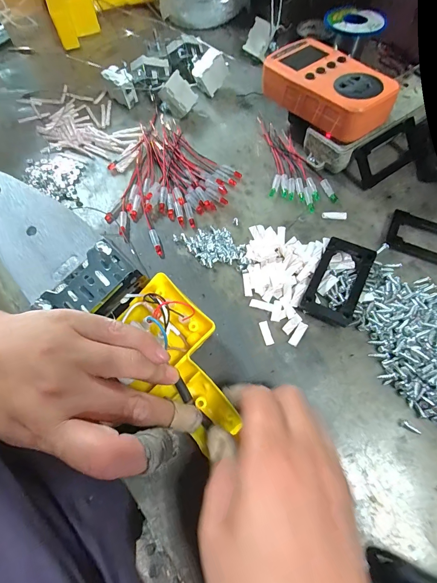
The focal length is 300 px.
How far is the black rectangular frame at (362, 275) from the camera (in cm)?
25.0
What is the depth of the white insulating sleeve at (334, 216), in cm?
28.3
